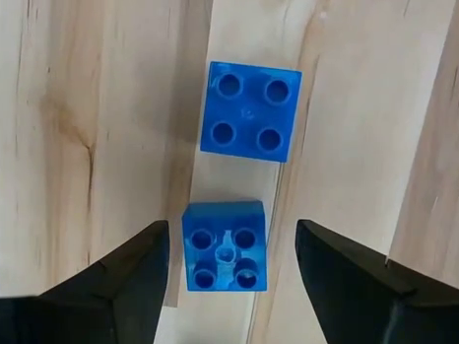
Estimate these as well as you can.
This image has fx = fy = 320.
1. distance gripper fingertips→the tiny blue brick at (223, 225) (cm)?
1.1 centimetres.
